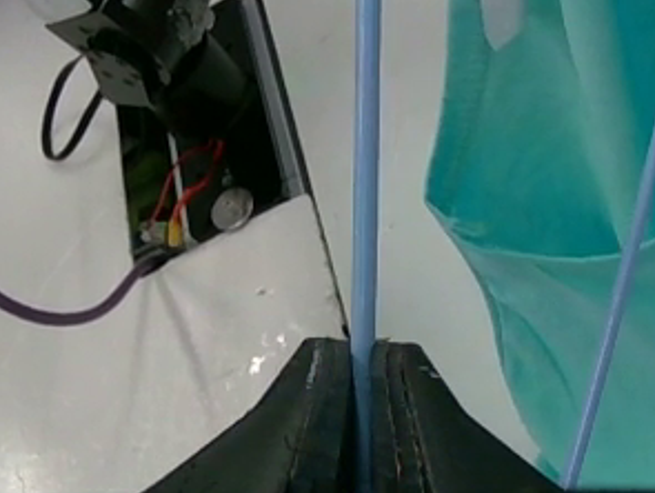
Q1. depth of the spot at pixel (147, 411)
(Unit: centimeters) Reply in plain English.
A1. Judging by eye, the spot at pixel (147, 411) is 51.8 cm from the camera.

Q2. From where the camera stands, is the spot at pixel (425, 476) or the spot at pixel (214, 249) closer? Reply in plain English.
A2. The nearer to the camera, of the spot at pixel (425, 476) and the spot at pixel (214, 249), is the spot at pixel (425, 476).

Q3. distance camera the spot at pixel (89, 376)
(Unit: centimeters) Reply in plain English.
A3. The camera is separated from the spot at pixel (89, 376) by 55.0 cm.

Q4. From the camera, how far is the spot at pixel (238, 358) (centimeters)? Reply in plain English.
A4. From the viewpoint of this photo, the spot at pixel (238, 358) is 50.4 cm away.

